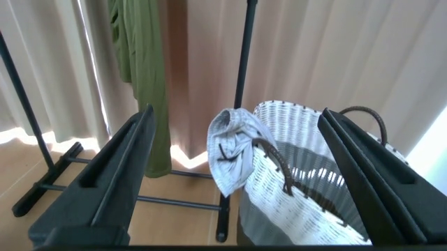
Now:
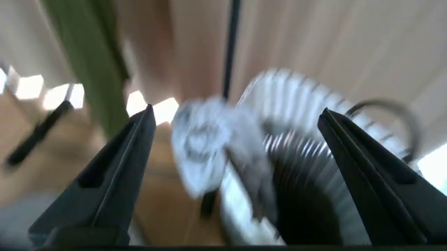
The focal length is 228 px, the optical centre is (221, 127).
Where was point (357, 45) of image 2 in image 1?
[328, 79]
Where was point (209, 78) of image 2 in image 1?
[216, 113]
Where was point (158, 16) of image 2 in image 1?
[178, 65]
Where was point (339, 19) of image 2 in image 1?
[311, 60]
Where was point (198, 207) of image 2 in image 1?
[217, 225]
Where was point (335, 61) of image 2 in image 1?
[314, 92]
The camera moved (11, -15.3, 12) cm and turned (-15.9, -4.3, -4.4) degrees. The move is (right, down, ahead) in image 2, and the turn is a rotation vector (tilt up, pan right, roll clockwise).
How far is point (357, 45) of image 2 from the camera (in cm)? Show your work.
Match in image 1: (328, 79)
Lens distortion: small
With the camera's turn undone = (328, 79) rotated by (15.9, 4.3, 4.4) degrees = (369, 14)
Shift in y = 14 − 45 = -31 px
Pixels from centre = 14 − 127 = -113 px
Depth = (focal length × move down − pixels from centre × move ahead) / shift = (228 × (-15.3) − (-113) × 12) / (-31) = (-3488.4 − (-1356)) / (-31) = -2132.4 / (-31) = 68.8 cm
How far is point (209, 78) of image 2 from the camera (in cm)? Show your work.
Match in image 1: (216, 113)
Lens distortion: small
With the camera's turn undone = (216, 113) rotated by (15.9, 4.3, 4.4) degrees = (237, 47)
Shift in y = 47 − 78 = -31 px
Pixels from centre = 47 − 127 = -80 px
Depth = (focal length × move down − pixels from centre × move ahead) / shift = (228 × (-15.3) − (-80) × 12) / (-31) = (-3488.4 − (-960)) / (-31) = -2528.4 / (-31) = 81.6 cm
